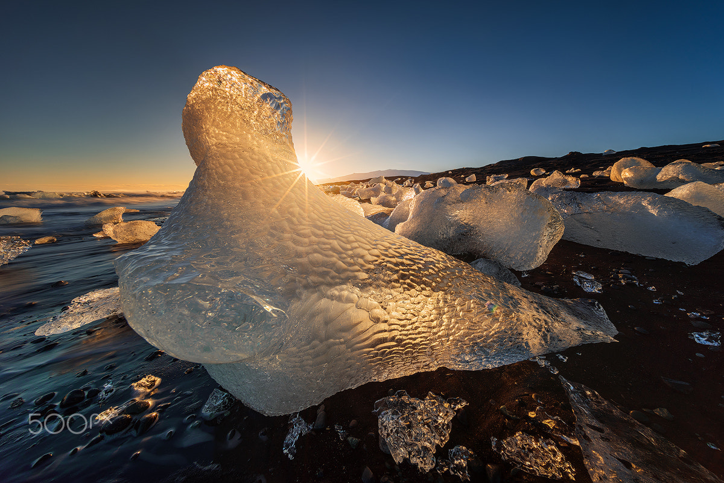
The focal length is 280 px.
camera range to the clear ice shard at [311, 275]:
0.586 metres.
depth of the small ice fragment at [415, 426]:
0.530 metres.
true width of the small ice fragment at [415, 426]:
0.157 metres.
